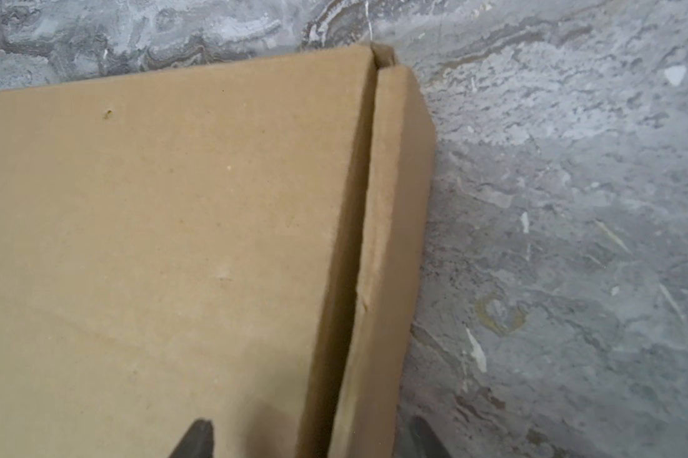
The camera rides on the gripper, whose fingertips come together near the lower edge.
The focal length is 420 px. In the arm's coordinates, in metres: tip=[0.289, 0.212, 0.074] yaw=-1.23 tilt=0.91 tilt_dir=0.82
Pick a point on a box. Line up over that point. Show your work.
Box: pixel (166, 247)
Going straight down, the gripper lands at: (318, 433)
Gap right in the picture ≈ -0.056 m
Gap up in the picture ≈ 0.049 m
Picture right, in the arm's axes = (cos(yaw), sin(yaw)) = (cos(-1.23), sin(-1.23)) = (0.334, -0.942)
Picture up, in the arm's axes = (-sin(yaw), cos(yaw)) = (0.942, 0.334)
Move = gap right × picture right + gap up × picture up = -0.056 × (0.334, -0.942) + 0.049 × (0.942, 0.334) = (0.027, 0.069) m
Target = tip + move = (0.289, 0.212) + (0.027, 0.069) = (0.316, 0.281) m
Length of the move = √(0.027² + 0.069²) = 0.074 m
Lined up before moving (within 0.02 m)? 0.074 ≥ 0.02, so no
